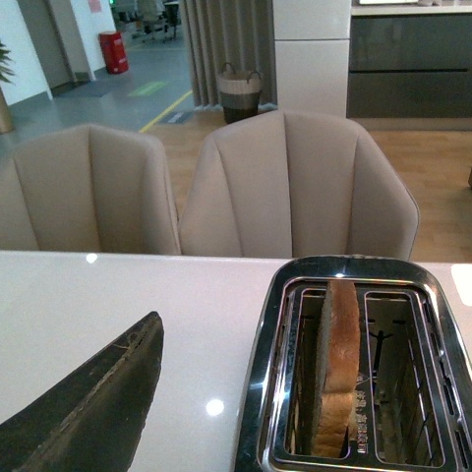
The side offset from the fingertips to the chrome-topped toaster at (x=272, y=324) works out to 2.3 cm to the left.
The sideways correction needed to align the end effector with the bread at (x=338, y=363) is 1.9 cm to the right.
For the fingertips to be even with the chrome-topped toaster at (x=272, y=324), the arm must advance 15.7 cm.
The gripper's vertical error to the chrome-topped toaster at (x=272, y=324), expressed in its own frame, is 14.1 cm down.
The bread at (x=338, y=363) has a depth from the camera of 22.4 cm.
